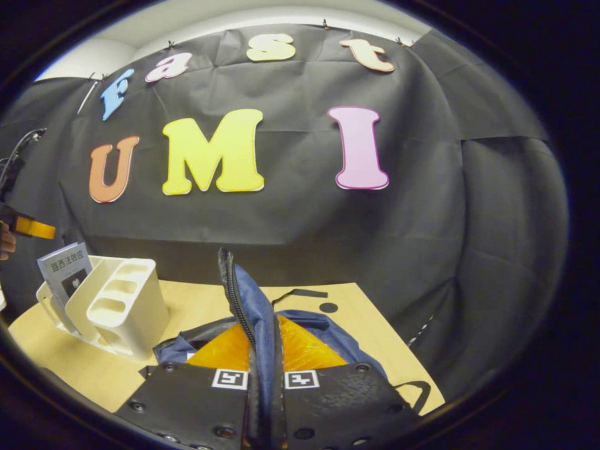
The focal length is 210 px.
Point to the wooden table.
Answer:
(74,362)

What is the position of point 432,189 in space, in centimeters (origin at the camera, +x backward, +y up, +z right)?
(-58.5, 14.6, 45.5)

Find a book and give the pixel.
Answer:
(64,272)

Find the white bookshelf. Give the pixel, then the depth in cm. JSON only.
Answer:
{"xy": [117, 306], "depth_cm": 25.0}

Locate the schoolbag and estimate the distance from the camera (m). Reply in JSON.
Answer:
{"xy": [255, 312], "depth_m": 0.114}

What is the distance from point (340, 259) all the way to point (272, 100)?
2.110 ft

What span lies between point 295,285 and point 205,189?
47.1 cm

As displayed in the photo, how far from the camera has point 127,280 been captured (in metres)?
0.309

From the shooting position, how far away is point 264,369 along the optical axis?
0.070 m

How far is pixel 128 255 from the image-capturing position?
59.4cm

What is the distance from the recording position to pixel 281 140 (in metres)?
0.583

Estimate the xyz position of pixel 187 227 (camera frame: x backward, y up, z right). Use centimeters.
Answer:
(-60.1, -0.1, -36.6)

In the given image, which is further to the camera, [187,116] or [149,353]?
[187,116]

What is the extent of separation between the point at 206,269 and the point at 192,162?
413mm

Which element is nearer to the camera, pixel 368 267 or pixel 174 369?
pixel 174 369

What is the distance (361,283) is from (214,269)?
1.698ft

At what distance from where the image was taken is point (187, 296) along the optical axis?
1.771 ft

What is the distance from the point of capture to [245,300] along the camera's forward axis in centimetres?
12.0

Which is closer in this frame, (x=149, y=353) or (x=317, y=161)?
(x=149, y=353)

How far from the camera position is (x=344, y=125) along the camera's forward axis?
55.4cm

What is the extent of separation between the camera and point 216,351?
7.9 cm
